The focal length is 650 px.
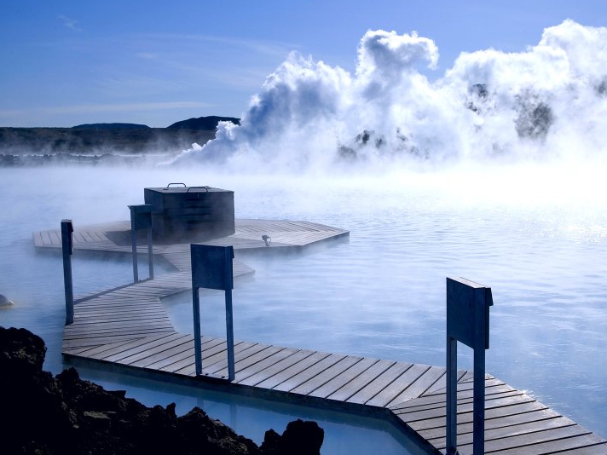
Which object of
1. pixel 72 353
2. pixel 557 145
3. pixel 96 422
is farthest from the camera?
pixel 557 145

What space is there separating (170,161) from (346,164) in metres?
13.5

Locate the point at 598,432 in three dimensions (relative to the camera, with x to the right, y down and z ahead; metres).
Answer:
(1.78, 1.24, 3.81)

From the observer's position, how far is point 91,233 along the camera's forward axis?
36.3ft

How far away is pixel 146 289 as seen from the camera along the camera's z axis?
676 centimetres

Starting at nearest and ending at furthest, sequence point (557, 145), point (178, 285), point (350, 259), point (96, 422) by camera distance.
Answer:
point (96, 422) → point (178, 285) → point (350, 259) → point (557, 145)

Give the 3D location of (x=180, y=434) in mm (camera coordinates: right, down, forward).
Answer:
(-484, 813, 2554)

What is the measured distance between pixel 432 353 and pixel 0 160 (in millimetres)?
58487

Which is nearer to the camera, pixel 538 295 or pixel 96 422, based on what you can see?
pixel 96 422

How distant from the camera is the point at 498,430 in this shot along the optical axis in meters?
3.19

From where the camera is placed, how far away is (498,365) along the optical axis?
5032mm

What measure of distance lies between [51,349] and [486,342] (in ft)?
12.3

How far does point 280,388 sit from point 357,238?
8203 mm

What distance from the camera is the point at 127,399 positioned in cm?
305

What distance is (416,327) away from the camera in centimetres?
621

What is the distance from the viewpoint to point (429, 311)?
6763 millimetres

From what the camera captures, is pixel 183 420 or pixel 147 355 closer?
pixel 183 420

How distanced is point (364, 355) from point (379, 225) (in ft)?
28.7

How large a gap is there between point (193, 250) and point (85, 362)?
130 cm

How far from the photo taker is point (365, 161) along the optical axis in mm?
47358

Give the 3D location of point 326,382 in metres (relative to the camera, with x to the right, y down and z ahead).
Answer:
(0.14, 0.96, 4.01)

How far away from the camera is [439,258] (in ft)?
32.0

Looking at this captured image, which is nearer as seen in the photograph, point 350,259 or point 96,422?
point 96,422
